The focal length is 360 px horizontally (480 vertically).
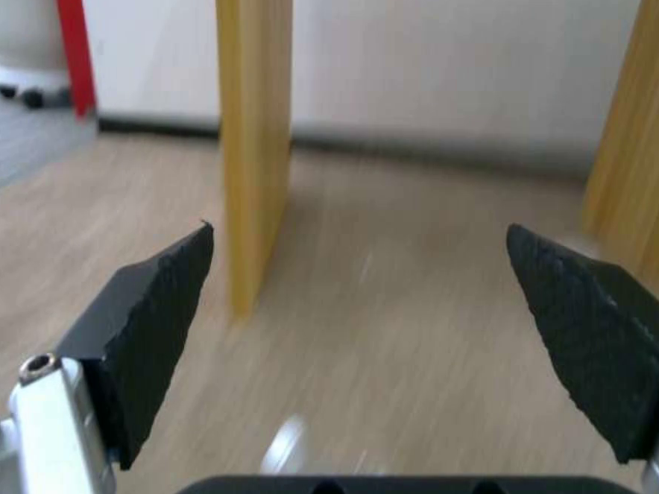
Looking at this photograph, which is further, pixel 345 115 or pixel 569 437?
pixel 345 115

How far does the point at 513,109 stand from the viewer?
99.9 cm

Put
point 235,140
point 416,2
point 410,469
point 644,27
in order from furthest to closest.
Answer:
1. point 416,2
2. point 644,27
3. point 235,140
4. point 410,469

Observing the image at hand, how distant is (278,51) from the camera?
0.571 meters

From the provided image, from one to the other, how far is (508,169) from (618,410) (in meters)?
1.080

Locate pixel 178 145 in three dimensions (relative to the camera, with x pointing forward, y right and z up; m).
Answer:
(1.039, -0.440, 0.220)

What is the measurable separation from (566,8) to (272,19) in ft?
2.758

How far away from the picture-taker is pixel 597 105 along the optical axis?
992 mm

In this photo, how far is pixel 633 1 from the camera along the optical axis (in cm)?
91.0

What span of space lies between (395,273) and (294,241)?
187 millimetres

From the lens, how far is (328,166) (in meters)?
0.969

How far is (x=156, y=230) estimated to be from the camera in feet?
2.146

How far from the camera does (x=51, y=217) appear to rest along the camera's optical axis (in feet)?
2.214

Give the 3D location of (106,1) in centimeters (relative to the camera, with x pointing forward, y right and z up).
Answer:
(91.5, -57.7, 47.5)

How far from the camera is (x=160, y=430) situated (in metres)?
0.355

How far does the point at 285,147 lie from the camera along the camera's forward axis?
2.280ft

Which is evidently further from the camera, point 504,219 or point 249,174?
point 504,219

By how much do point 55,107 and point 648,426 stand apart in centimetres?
163.8

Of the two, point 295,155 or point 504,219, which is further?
point 295,155

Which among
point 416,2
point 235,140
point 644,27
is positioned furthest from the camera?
point 416,2

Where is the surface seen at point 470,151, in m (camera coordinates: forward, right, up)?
(1.040, 0.405, 0.208)

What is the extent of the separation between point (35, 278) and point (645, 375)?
67.7 centimetres

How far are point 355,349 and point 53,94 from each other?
131.7cm
